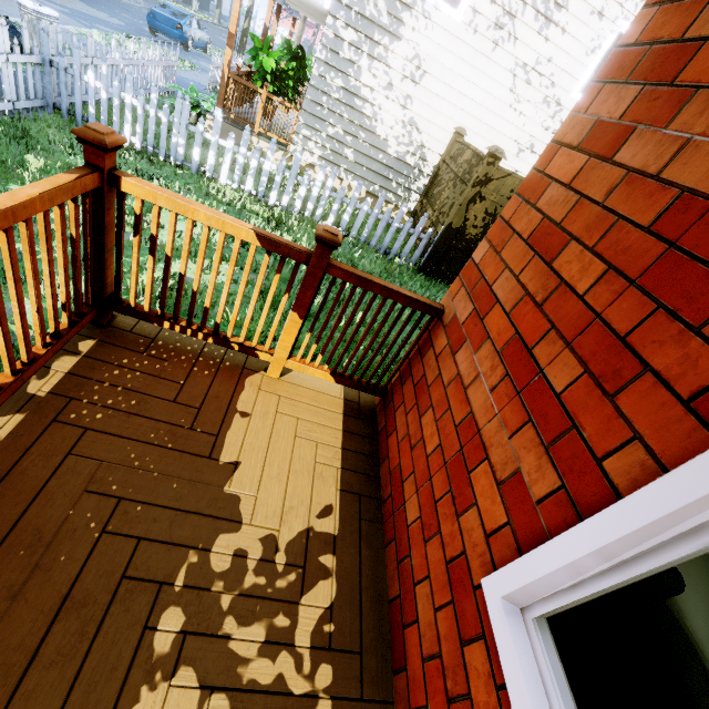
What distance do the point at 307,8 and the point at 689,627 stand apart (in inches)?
537

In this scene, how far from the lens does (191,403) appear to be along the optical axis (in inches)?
79.7

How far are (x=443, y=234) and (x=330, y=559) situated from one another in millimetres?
6457

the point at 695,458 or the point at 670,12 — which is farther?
the point at 670,12

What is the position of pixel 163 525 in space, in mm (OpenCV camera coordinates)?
(-826, 740, 1533)

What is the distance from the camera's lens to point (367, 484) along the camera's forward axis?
212 cm

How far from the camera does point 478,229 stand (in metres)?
6.93

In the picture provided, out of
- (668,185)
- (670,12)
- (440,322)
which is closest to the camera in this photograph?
(668,185)

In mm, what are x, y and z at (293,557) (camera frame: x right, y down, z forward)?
(-287, 950, 1656)

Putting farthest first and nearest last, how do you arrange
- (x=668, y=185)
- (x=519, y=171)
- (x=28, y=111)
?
(x=519, y=171), (x=28, y=111), (x=668, y=185)

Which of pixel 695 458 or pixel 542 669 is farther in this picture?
pixel 542 669

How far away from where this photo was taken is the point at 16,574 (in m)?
1.24

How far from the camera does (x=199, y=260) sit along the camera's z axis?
76.6 inches

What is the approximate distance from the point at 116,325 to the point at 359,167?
8.34 meters

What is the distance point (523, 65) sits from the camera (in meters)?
7.75

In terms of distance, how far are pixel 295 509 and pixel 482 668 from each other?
1.03 metres

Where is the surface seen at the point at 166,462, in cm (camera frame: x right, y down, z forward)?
(-92, 53, 173)

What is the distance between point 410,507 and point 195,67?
19.5 m

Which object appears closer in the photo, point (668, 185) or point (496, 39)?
point (668, 185)

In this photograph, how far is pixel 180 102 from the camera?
18.8ft

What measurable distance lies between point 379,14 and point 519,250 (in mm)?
8572

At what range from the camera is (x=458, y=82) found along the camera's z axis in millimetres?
7930

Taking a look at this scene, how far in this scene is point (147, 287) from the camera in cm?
205
